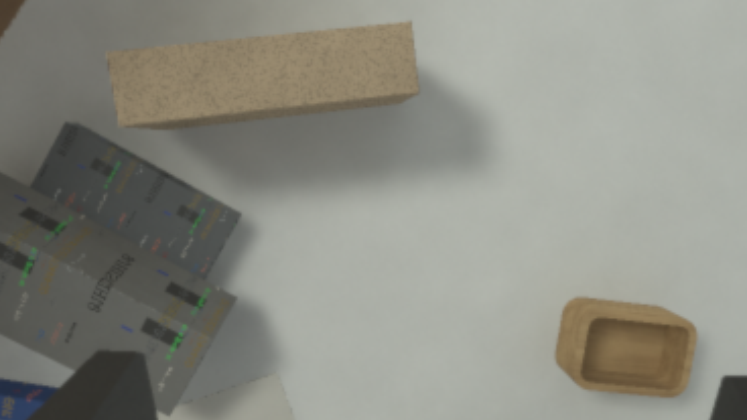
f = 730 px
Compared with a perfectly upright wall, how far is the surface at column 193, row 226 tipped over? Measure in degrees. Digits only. 90
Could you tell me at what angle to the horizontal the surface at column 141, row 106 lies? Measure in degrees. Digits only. 0
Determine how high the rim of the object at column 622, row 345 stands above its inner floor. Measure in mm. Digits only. 35
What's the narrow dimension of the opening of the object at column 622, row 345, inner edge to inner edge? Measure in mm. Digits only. 46
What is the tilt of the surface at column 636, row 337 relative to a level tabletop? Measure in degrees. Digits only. 0
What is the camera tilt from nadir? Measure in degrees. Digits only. 6
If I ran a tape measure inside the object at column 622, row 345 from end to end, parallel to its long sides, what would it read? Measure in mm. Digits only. 74
